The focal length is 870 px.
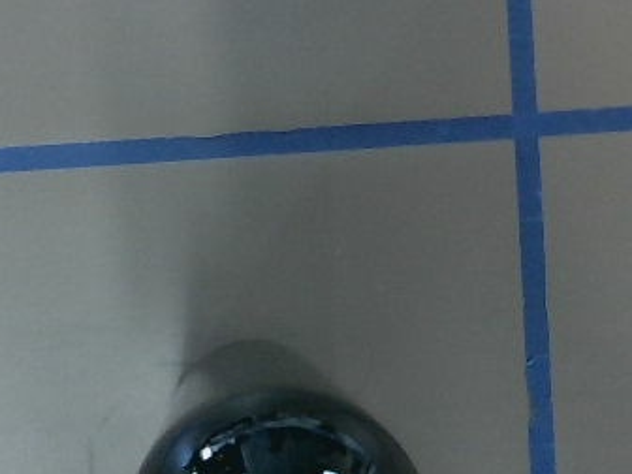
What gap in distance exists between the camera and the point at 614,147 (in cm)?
36.7

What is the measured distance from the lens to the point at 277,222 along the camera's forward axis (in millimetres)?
350

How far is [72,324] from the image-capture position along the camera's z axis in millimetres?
340

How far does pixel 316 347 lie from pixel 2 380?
0.417ft

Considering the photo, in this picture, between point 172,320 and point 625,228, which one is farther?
point 625,228

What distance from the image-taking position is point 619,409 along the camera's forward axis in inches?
14.36

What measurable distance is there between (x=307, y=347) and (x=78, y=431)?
0.099m

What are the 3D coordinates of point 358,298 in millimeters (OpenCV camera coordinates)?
(17, 25, 353)

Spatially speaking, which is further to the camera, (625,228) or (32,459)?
(625,228)

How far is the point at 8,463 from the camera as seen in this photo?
13.20 inches

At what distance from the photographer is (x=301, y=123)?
13.87 inches

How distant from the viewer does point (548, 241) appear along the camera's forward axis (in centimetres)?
36.3

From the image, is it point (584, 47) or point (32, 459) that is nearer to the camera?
point (32, 459)

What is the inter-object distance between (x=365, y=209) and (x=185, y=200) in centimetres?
7.3

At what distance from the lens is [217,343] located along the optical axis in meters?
0.346

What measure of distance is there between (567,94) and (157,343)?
19.2 centimetres

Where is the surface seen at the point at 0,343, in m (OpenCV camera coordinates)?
(-0.126, 0.042, 0.336)

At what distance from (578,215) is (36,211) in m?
0.217

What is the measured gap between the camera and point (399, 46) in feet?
1.173

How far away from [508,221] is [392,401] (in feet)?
0.284

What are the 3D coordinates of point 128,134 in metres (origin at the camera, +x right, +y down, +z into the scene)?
(-0.075, -0.041, 0.344)
